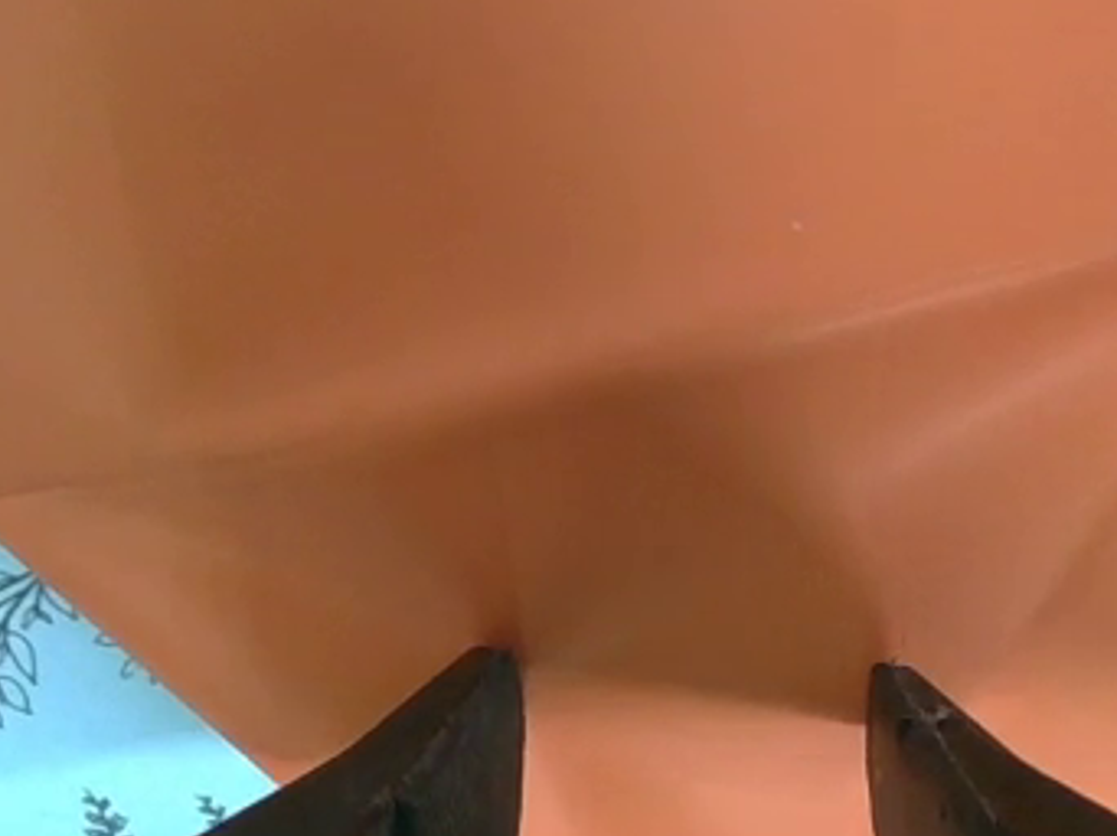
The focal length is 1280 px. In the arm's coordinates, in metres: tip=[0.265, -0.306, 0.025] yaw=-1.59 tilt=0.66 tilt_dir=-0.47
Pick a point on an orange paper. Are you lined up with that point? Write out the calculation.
Orange paper: at (710, 223)
Spot straight below the gripper: (674, 662)
Offset right in the image: about 0.003 m
Offset up in the image: about 0.052 m
Image right, in the arm's axes = (cos(yaw), sin(yaw)) = (cos(-1.59), sin(-1.59)) = (-0.019, -1.000)
Image up, in the arm's axes = (-sin(yaw), cos(yaw)) = (1.000, -0.019)
Move = offset right * image right + offset up * image up = 0.003 * (-0.019, -1.000) + 0.052 * (1.000, -0.019) = (0.052, -0.004) m
Goal = tip + move = (0.265, -0.306) + (0.052, -0.004) = (0.317, -0.310) m
Distance to move = sqrt(0.052^2 + (-0.004)^2) = 0.052 m
Lined up (within 0.02 m)? 0.052 >= 0.02, so no
